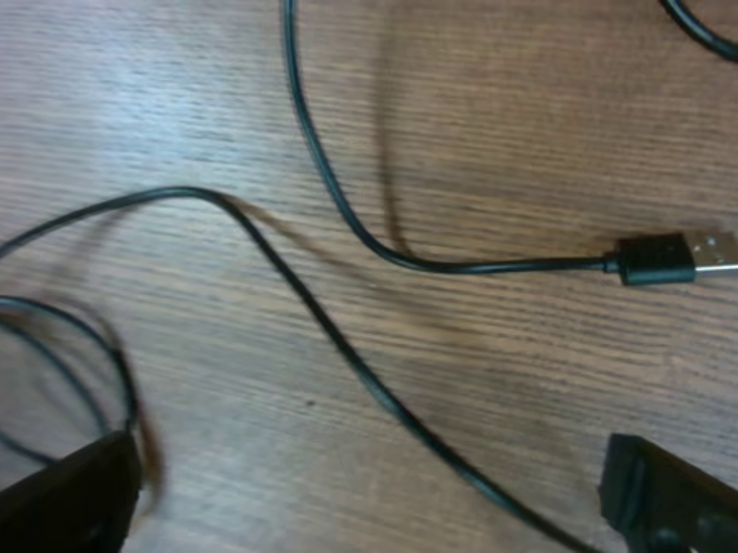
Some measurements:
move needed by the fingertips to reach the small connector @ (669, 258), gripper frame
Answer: 0.073 m right, 0.023 m up and 0.044 m forward from the fingertips.
